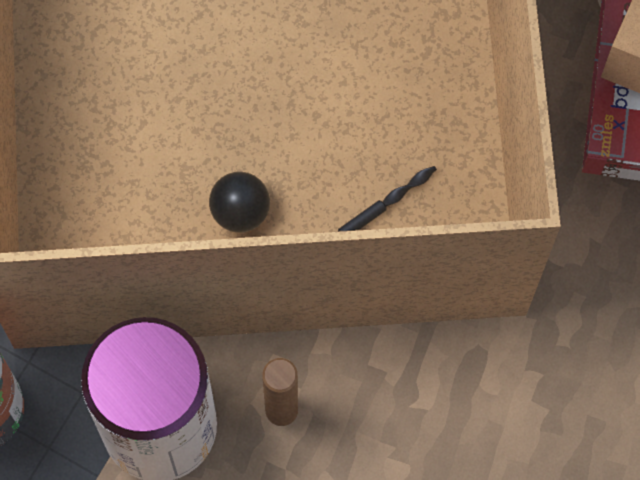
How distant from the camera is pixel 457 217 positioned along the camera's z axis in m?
1.219

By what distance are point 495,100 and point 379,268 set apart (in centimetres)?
19.5

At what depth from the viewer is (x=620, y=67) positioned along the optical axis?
1.143 m

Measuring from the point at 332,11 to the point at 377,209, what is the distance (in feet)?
0.437

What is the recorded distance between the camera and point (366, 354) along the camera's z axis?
119.7cm

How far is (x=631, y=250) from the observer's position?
3.992ft

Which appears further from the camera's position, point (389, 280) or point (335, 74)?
point (335, 74)

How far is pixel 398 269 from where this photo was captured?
109.5 centimetres

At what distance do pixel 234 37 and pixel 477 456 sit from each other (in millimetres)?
296

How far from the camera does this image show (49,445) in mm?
1179

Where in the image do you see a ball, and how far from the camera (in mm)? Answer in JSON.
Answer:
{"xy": [239, 202], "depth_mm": 1184}

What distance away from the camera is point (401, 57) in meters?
1.250

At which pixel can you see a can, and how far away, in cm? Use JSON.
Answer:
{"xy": [150, 398], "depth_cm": 106.3}

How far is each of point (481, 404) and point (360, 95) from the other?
0.203 metres

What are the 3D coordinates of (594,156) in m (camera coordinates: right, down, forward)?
(0.157, -0.048, 1.171)

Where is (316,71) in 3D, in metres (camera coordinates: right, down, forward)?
(-0.002, -0.102, 1.247)

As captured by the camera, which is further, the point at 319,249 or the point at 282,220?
the point at 282,220

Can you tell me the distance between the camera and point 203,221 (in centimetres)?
121.7

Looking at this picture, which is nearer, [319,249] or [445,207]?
[319,249]
